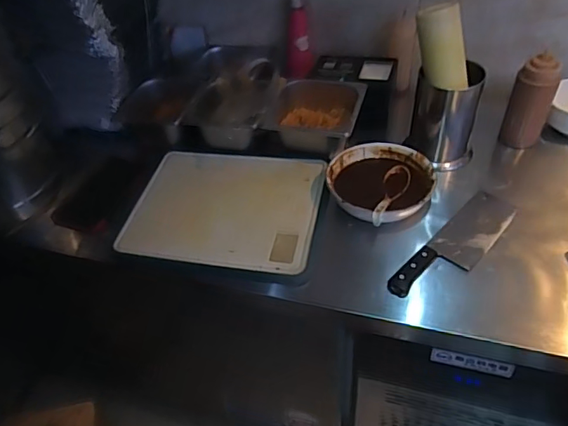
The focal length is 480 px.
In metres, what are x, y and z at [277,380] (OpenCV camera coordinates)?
(-0.021, 0.475, 1.378)

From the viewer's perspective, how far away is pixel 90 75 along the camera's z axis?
1018 mm

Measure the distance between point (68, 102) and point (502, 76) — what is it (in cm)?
93.8

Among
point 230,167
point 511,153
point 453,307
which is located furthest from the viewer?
point 511,153

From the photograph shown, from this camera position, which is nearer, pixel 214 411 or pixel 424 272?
pixel 424 272

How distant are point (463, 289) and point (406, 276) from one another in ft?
0.310

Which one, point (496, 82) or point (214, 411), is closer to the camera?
point (496, 82)

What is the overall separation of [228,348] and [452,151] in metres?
0.868

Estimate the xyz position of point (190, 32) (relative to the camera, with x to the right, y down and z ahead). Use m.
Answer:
(-0.250, -0.478, 1.257)

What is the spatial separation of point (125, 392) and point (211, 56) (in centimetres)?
101.1

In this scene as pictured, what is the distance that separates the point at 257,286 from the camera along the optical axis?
1453mm

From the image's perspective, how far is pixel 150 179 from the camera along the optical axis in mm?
975

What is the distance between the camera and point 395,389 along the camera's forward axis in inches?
36.00

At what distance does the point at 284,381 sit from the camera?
4.495 feet

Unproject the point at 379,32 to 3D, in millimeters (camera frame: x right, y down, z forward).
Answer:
(201, -388, 1068)

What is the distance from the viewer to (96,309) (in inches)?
61.99

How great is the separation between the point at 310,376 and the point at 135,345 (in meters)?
0.553

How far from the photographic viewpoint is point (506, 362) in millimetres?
745

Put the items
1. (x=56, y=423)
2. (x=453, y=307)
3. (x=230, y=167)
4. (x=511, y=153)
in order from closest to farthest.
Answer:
(x=453, y=307) < (x=230, y=167) < (x=511, y=153) < (x=56, y=423)

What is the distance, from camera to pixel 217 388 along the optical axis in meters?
1.426

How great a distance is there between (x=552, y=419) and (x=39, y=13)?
3.852 feet

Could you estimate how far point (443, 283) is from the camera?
784mm

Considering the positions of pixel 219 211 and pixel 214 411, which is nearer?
pixel 219 211
